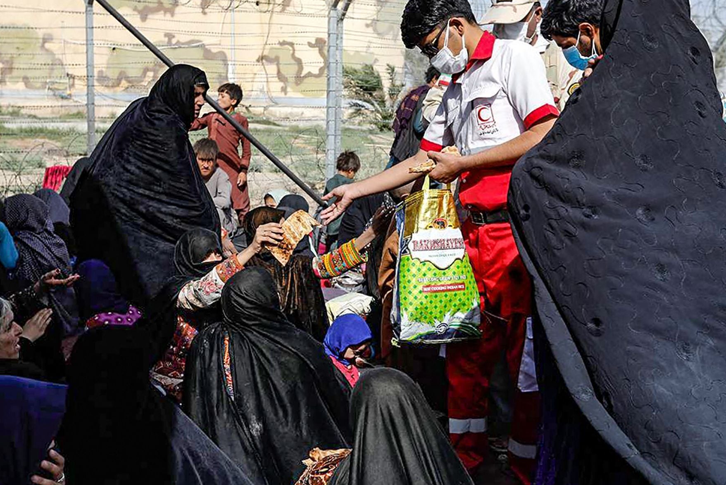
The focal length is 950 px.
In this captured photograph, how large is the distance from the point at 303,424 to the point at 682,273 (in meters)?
1.92

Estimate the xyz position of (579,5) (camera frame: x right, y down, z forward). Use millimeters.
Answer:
(930, -1015, 4093)

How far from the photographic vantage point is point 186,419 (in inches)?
122

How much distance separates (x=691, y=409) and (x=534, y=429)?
63.1 inches

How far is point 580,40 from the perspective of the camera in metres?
3.79

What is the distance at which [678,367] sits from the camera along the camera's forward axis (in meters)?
2.30

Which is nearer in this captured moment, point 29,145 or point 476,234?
point 476,234

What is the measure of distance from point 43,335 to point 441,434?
9.24 ft

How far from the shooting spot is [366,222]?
678 cm

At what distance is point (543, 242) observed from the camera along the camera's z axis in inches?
100

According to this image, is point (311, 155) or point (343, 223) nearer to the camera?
point (343, 223)

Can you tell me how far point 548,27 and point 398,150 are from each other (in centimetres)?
126

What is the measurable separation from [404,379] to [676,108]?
987 millimetres

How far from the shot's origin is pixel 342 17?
8.34m

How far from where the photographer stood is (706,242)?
2388mm

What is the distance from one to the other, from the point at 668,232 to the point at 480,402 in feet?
5.68

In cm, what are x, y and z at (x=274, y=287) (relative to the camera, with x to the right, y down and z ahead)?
(-37, 19, 395)

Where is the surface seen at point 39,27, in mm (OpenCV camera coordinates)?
(-6345, -4227, 18683)

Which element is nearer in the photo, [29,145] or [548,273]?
[548,273]

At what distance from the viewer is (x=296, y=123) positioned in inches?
670

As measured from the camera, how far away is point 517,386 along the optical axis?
3.80 meters

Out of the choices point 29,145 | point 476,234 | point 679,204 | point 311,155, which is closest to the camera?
point 679,204

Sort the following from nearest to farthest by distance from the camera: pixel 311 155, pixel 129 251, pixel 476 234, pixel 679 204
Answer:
pixel 679 204
pixel 476 234
pixel 129 251
pixel 311 155
